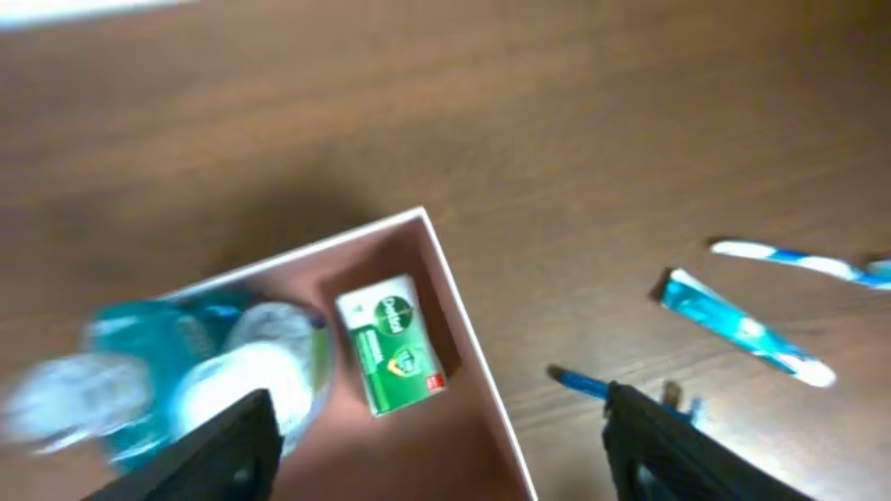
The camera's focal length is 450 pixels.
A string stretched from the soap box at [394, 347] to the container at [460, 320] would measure sixty-six millimetres.
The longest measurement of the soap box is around eighty-eight millimetres.
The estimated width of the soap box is fifty-one millimetres.
